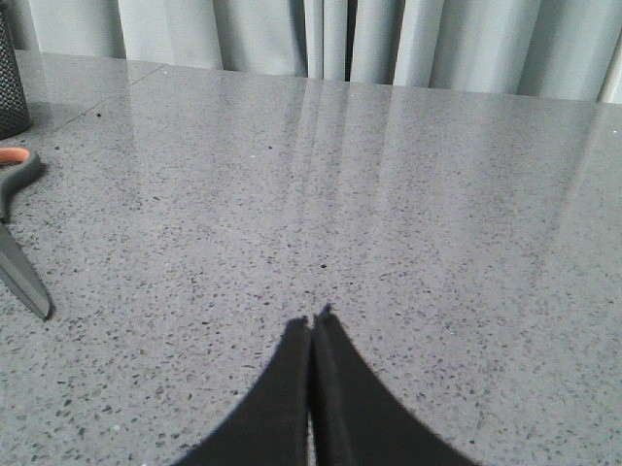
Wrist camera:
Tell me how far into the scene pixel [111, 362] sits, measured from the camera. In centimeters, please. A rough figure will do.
19 centimetres
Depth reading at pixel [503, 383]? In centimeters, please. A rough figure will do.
20 centimetres
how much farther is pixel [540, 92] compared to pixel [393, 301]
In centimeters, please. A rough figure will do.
40 centimetres
